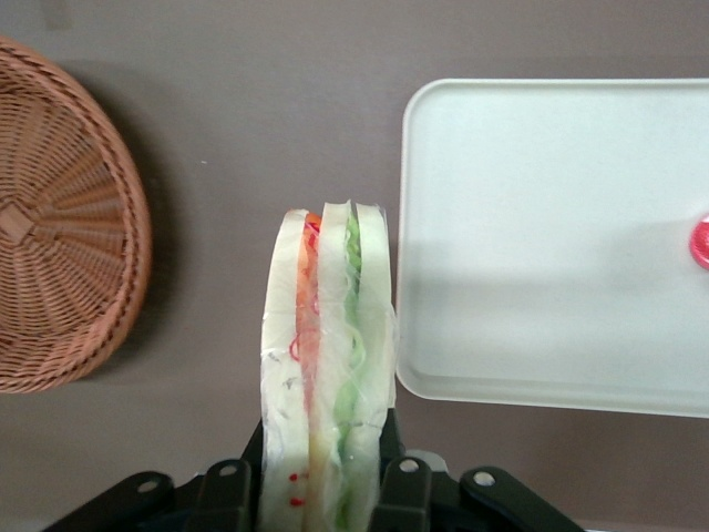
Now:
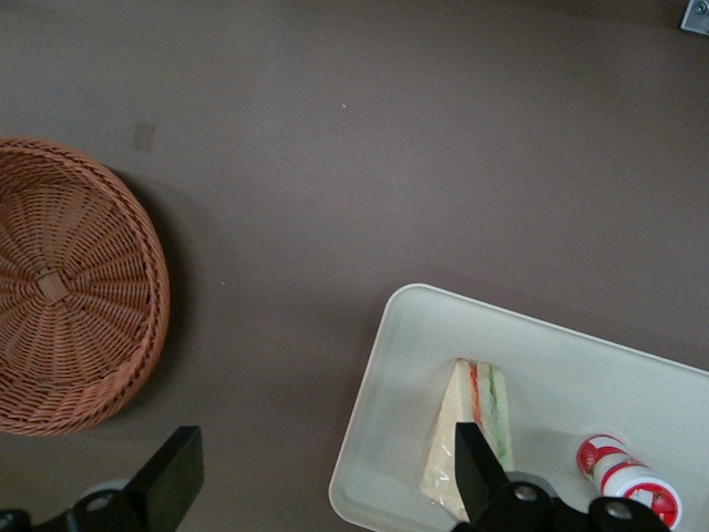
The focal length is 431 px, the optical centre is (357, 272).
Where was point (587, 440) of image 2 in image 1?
[700, 221]
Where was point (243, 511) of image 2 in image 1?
hidden
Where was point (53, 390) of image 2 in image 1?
[58, 341]
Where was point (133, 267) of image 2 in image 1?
[95, 172]
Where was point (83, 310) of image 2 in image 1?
[57, 240]
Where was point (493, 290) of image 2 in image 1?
[535, 66]
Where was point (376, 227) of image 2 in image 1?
[366, 31]
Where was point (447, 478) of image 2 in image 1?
[533, 314]
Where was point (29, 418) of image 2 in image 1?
[35, 372]
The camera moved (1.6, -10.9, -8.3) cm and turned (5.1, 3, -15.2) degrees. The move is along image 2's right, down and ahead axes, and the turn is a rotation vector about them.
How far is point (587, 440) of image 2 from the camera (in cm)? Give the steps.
In image 1: (700, 221)
Lens distortion: small
Corrected for the turn = (700, 221) rotated by (-5.1, -3, 15.2) degrees = (662, 346)
Disparity in y = 346 - 440 = -94 px
Pixels from centre = 346 - 272 = 74 px
Depth = (focal length * move down - pixels from centre * move ahead) / disparity = (431 * (-10.9) - 74 * (-8.3)) / (-94) = (-4697.9 - (-614.2)) / (-94) = -4083.7 / (-94) = 43.4 cm
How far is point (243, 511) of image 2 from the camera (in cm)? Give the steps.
In image 1: hidden, so can't triangulate
Depth by eye ~ 47.2 cm
